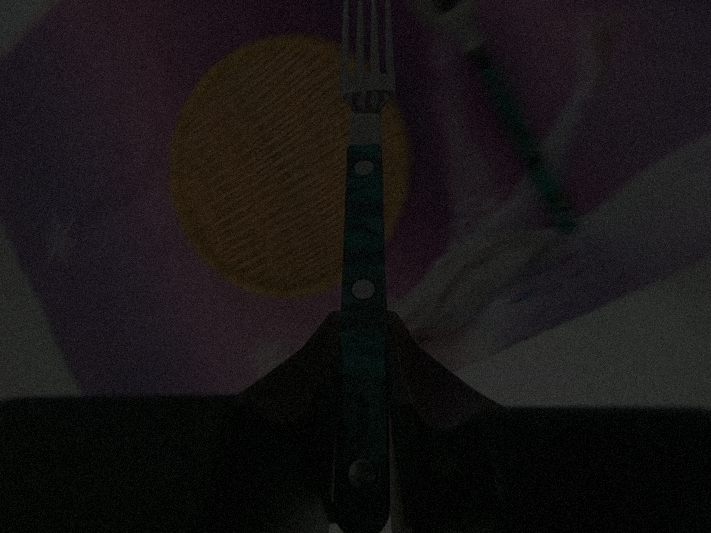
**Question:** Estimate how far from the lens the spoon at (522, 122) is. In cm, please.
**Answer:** Roughly 27 cm.

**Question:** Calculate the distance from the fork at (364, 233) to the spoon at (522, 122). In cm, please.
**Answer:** Roughly 19 cm.

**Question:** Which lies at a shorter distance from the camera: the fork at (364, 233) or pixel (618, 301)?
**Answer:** The fork at (364, 233).

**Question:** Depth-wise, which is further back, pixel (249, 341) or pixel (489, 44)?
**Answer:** Pixel (249, 341).

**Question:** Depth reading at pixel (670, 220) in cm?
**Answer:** Roughly 26 cm.

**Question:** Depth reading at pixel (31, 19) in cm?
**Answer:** Roughly 36 cm.

